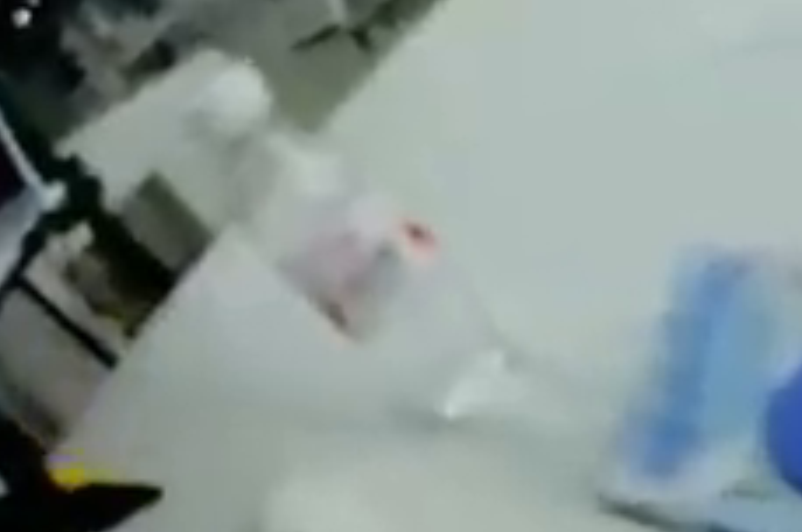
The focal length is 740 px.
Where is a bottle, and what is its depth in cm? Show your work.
Pixel: (365, 264)
Opposite edges: (295, 292), (389, 203)
Apparent size = √((389 − 295)² + (292 − 203)²) = 129 px
Real size ≈ 5.1 cm
Depth = focal length × real size ÷ apparent size = 740 × 5.1 ÷ 129 = 29.3 cm
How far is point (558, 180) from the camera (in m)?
0.433
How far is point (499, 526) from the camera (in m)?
0.271
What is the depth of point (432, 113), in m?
0.623
